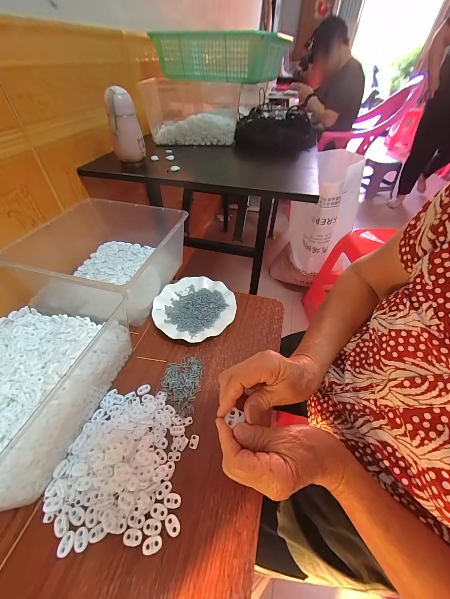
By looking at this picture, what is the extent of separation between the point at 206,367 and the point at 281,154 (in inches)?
28.09

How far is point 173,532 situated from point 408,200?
9.530 feet

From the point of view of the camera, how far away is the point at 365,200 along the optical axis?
2282 mm

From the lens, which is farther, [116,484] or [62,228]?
[62,228]

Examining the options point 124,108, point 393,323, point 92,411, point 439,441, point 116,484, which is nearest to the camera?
point 439,441

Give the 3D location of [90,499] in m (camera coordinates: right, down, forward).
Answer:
(-0.181, 0.269, 0.315)

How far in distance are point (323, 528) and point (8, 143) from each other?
0.824m

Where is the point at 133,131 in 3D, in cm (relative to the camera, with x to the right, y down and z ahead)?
(-22.8, -41.9, 58.5)

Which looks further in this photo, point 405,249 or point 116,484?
point 116,484

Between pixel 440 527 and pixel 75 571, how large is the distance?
39.4cm

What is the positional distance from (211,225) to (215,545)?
1.932 metres

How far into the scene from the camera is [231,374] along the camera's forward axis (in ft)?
0.881

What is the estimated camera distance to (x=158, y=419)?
1.254 feet

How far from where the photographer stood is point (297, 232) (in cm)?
112.9

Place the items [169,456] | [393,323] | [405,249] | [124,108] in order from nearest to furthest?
[393,323] → [405,249] → [169,456] → [124,108]

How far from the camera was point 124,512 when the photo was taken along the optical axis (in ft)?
0.998

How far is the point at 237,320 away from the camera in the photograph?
53.7 cm

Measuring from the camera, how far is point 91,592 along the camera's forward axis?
0.870 ft

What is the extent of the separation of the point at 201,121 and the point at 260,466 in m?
0.880

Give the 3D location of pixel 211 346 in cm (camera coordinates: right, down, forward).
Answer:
(-2.8, 9.8, 48.9)

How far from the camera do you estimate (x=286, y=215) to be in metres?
1.958

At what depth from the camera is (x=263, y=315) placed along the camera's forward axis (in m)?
0.557

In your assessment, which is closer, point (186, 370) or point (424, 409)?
point (424, 409)
